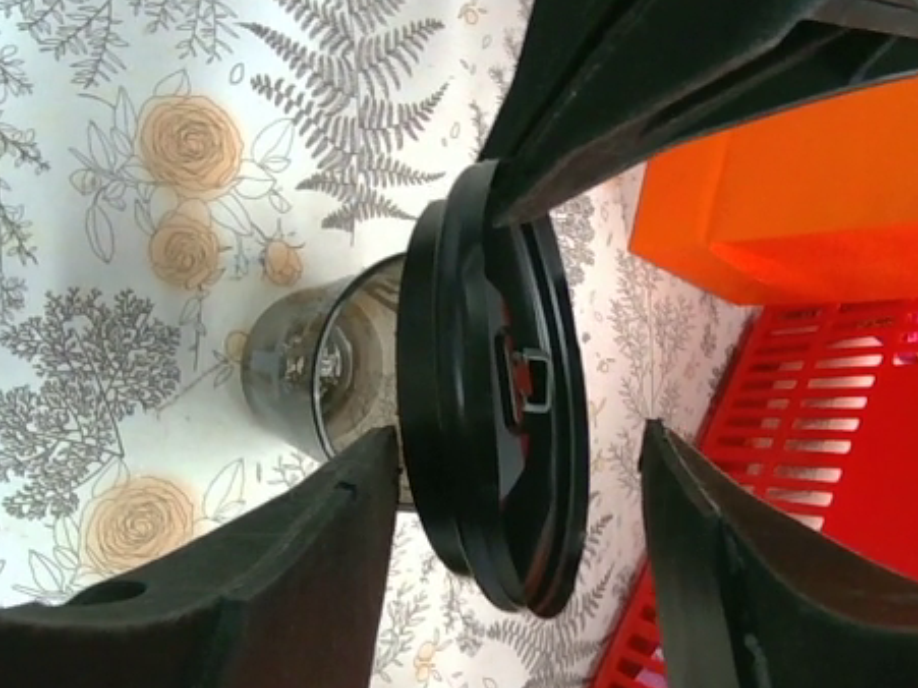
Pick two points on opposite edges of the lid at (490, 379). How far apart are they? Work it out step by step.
Actual span ≈ 9.3 cm
Opposite edges: (478, 165), (504, 606)
Span in pixels = √((504 - 478)² + (606 - 165)²) = 442 px
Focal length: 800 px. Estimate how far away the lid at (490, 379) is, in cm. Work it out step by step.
Distance = focal length · actual span / span in pixels = 800 · 9.3 / 442 = 16.8 cm
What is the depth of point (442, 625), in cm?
39.4
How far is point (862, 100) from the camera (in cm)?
38.5
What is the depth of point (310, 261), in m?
0.34
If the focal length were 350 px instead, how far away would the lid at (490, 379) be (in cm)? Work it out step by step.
Distance = focal length · actual span / span in pixels = 350 · 9.3 / 442 = 7.4 cm
